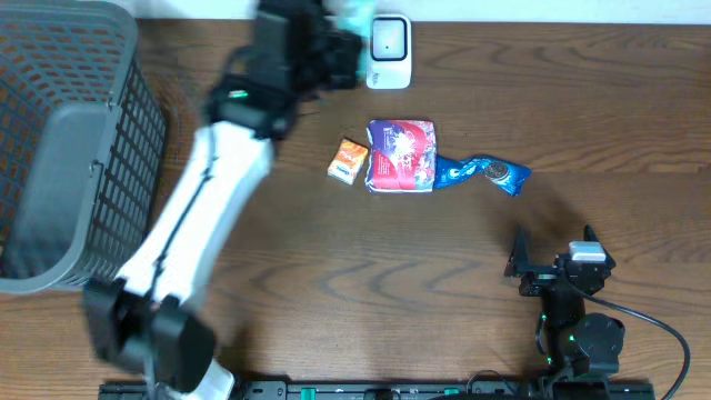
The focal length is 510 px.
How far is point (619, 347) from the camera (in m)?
0.590
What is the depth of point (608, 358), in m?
0.585
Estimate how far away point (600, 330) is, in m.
0.599
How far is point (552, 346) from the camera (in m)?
0.677
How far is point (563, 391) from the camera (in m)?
0.640
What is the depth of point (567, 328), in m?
0.630
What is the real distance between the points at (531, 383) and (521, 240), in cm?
20.1
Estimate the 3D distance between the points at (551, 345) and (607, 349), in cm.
9.7
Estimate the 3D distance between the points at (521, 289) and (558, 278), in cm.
6.2
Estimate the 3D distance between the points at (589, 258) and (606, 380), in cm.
18.1
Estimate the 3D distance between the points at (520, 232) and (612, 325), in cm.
18.8
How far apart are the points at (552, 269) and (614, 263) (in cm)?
8.7
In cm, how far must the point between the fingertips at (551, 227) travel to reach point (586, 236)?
5.1
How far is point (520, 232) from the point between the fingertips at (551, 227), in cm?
5.6
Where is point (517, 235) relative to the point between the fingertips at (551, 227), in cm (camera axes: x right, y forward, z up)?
-5.4, -0.8, -1.1
